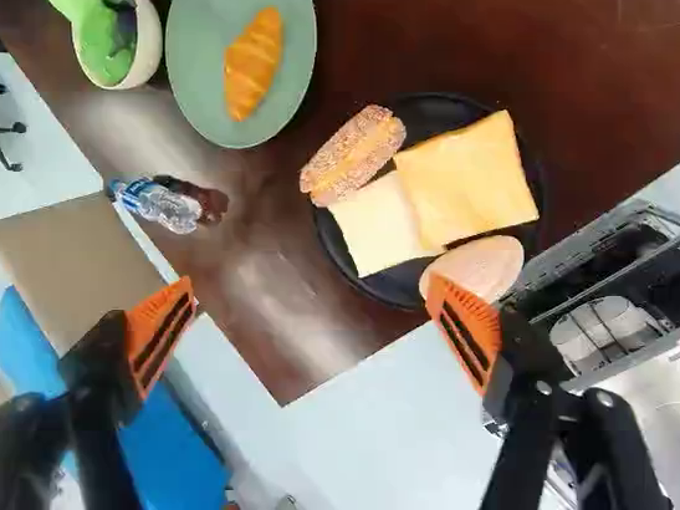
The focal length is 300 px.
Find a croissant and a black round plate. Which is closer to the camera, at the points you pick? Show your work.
Croissant: pixel (252, 56), depth ~ 36.8 cm
Black round plate: pixel (429, 115), depth ~ 32.8 cm
Compare the depths: 32.8 < 36.8
Closer: black round plate
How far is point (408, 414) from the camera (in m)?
1.30
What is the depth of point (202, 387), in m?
1.88
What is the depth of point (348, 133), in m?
0.31
